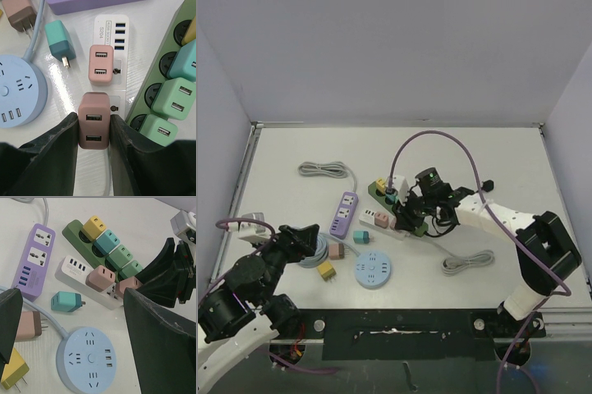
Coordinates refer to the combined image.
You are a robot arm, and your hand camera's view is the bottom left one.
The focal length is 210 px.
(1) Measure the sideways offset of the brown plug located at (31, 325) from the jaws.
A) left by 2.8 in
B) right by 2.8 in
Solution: A
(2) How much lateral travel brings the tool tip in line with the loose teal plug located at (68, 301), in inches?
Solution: Left by 0.7 in.
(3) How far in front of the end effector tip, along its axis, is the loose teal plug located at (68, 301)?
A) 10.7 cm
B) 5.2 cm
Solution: A
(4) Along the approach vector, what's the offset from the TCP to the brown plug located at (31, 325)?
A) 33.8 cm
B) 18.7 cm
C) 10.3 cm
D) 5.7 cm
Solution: D
